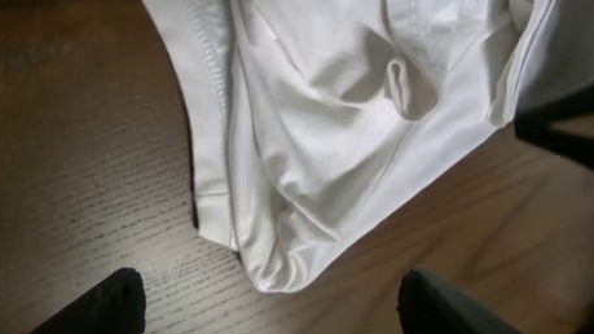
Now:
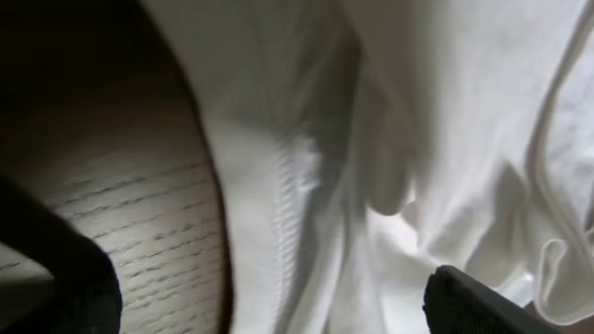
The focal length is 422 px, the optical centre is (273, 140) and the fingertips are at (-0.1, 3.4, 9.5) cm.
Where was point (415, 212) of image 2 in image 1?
[289, 56]
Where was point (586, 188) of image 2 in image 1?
[446, 43]
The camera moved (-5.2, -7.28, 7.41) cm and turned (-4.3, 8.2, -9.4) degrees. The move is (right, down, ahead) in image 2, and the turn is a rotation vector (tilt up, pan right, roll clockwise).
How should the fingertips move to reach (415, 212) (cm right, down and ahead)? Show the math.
In image 1: (289, 56)
Lens distortion: small
With the camera's turn undone = (289, 56) rotated by (4.3, -8.2, 9.4) degrees = (245, 21)
Disparity in y = 21 - 212 = -191 px
Pixels from centre = 21 - 140 = -119 px
Depth = (focal length * move down - pixels from centre * move ahead) / disparity = (422 * (-7.28) - (-119) * 7.41) / (-191) = (-3072.16 - (-881.79)) / (-191) = -2190.37 / (-191) = 11.5 cm
Right of the camera = (x - centre x) * depth / focal length = (415 - 273) * 11.5 / 422 = 3.9 cm
Down from the camera = (y - centre y) * depth / focal length = (212 - 140) * 11.5 / 422 = 2.0 cm
Offset = (right, down, depth) - fingertips = (3.9, 2.0, 11.5) - (-0.1, 3.4, 9.5) = (4.0, -1.4, 2.0) cm
Would closing now pinch that exact spot? no
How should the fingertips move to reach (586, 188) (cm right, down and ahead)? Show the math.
In image 1: (446, 43)
Lens distortion: small
With the camera's turn undone = (446, 43) rotated by (4.3, -8.2, 9.4) degrees = (397, 39)
Disparity in x = 397 - 586 = -189 px
Pixels from centre = 397 - 273 = 124 px
Depth = (focal length * move right - pixels from centre * move ahead) / disparity = (422 * (-5.2) - 124 * 7.41) / (-189) = (-2194.4 - 918.84) / (-189) = -3113.24 / (-189) = 16.5 cm
Right of the camera: about 12.4 cm
Down from the camera: about 1.9 cm
Offset = (right, down, depth) - fingertips = (12.4, 1.9, 16.5) - (-0.1, 3.4, 9.5) = (12.5, -1.5, 7.0) cm
Would closing now pinch that exact spot? no
